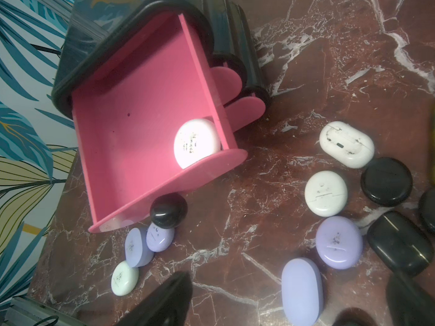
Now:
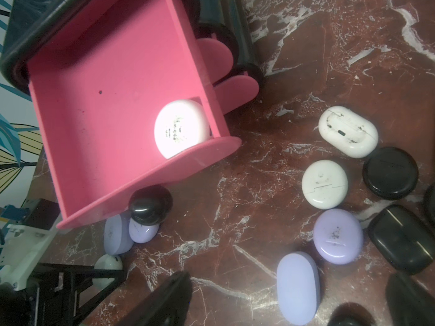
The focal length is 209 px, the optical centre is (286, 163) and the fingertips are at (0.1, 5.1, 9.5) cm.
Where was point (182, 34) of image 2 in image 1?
[198, 64]
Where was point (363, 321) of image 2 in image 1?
[365, 325]
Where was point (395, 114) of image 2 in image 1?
[390, 127]
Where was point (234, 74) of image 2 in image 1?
[242, 96]
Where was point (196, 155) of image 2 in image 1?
[207, 166]
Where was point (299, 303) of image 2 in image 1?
[302, 307]
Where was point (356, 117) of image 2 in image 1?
[353, 130]
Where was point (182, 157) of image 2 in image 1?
[196, 167]
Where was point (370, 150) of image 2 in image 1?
[367, 161]
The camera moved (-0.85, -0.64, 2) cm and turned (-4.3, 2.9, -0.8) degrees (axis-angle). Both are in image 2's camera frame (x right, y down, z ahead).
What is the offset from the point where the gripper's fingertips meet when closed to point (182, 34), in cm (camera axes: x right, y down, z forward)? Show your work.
Same point in image 1: (198, 64)
Lens distortion: small
With the camera's turn undone = (198, 64) rotated by (4.3, -2.9, 0.8) degrees = (183, 40)
Disparity in y = 40 - 34 = 6 px, too small to triangulate
Estimated depth ~ 14.7 cm
Right of the camera ~ -7.4 cm
Down from the camera ~ -8.5 cm
From the fingertips = (right, down, depth) - fingertips = (-7.4, -8.5, 14.7) - (0.1, 5.1, 9.5) = (-7.5, -13.6, 5.2) cm
Is that point where the fingertips would close? no
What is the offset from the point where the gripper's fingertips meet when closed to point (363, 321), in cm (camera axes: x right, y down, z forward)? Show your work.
Same point in image 1: (365, 325)
Lens distortion: small
With the camera's turn undone = (365, 325) rotated by (4.3, -2.9, 0.8) degrees = (347, 300)
Disparity in y = 300 - 321 = -21 px
Pixels from centre = 300 - 163 = 137 px
Depth = (focal length * move down - pixels from centre * move ahead) / disparity = (209 * (-0.64) - 137 * 2) / (-21) = (-133.76 - 274) / (-21) = -407.76 / (-21) = 19.4 cm
Right of the camera ~ 7.2 cm
Down from the camera ~ 13.8 cm
From the fingertips = (right, down, depth) - fingertips = (7.2, 13.8, 19.4) - (0.1, 5.1, 9.5) = (7.1, 8.7, 9.9) cm
Is that point where the fingertips would close? no
